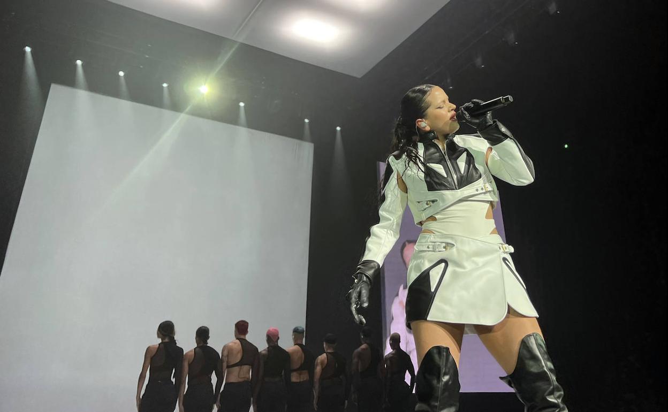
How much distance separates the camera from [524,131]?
507 cm

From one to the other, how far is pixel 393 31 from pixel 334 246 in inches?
124

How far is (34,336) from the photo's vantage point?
5.34 metres

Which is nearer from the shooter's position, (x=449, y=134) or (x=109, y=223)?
(x=449, y=134)

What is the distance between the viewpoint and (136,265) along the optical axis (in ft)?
19.8

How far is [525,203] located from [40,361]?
5408mm

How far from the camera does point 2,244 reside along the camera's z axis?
18.0 ft

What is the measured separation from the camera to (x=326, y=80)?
7.49 metres

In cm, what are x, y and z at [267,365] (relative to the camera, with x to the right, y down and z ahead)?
(-77, 186, 572)

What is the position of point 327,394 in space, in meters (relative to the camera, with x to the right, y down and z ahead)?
(-0.08, 2.23, 5.77)

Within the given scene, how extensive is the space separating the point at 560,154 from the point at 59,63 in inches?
239

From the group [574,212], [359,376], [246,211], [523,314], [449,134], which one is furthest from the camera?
[246,211]

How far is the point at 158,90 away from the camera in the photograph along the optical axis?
6848mm

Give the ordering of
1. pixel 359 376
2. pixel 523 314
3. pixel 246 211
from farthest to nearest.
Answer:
pixel 246 211
pixel 359 376
pixel 523 314

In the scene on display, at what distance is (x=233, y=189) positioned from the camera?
6805 mm

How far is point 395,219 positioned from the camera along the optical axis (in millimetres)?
2102

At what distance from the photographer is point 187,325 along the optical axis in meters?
6.09

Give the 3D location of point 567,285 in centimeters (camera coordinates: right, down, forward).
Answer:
(209, 71, 439)

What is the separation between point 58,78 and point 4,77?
58cm

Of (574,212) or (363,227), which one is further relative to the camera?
(363,227)

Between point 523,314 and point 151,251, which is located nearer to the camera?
point 523,314

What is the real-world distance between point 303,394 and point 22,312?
3.27m

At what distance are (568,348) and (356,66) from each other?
4.78 meters
